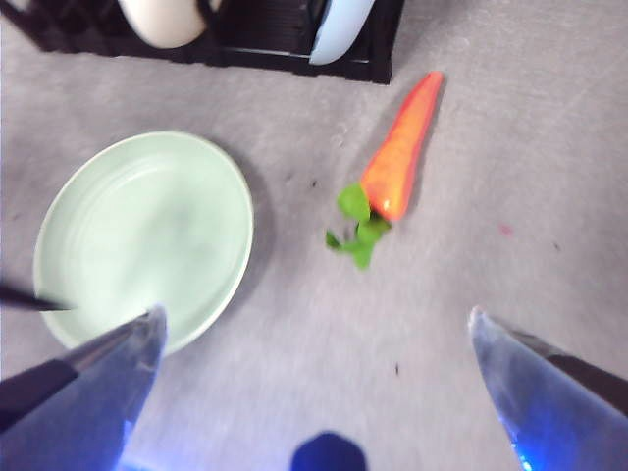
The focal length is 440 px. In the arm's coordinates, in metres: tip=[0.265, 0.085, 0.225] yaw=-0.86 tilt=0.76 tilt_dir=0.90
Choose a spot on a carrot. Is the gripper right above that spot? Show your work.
Carrot: pixel (401, 151)
Spot straight below the gripper: (367, 372)
Error right in the picture ≈ 0.033 m
Error up in the picture ≈ 0.163 m
Picture right, in the arm's axes = (cos(yaw), sin(yaw)) = (cos(-0.86), sin(-0.86)) = (0.652, -0.758)
Picture up, in the arm's axes = (-sin(yaw), cos(yaw)) = (0.758, 0.652)
Move = error right × picture right + error up × picture up = 0.033 × (0.652, -0.758) + 0.163 × (0.758, 0.652) = (0.145, 0.081) m
Target = tip + move = (0.265, 0.085) + (0.145, 0.081) = (0.410, 0.166) m
Length of the move = √(0.145² + 0.081²) = 0.166 m
Lined up (within 0.02 m)? 0.166 ≥ 0.02, so no
